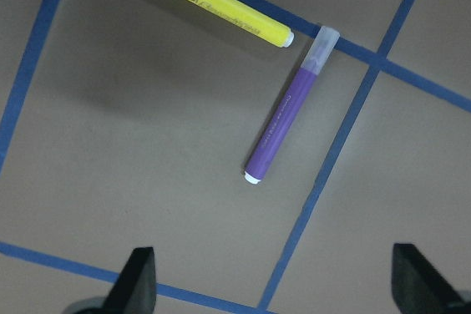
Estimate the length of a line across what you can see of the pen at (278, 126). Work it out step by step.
Actual size: about 12.5 cm
Edges: (249, 181), (331, 28)
Apparent size = sqrt((331 - 249)^2 + (181 - 28)^2) = 174 px
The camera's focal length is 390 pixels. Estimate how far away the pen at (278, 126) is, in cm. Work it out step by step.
Distance = focal length * actual size / apparent size = 390 * 12.5 / 174 = 28.0 cm
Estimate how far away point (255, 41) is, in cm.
26.8
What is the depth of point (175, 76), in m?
0.265
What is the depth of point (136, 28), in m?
0.254
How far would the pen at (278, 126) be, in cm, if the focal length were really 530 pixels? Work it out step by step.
Distance = focal length * actual size / apparent size = 530 * 12.5 / 174 = 38.1 cm
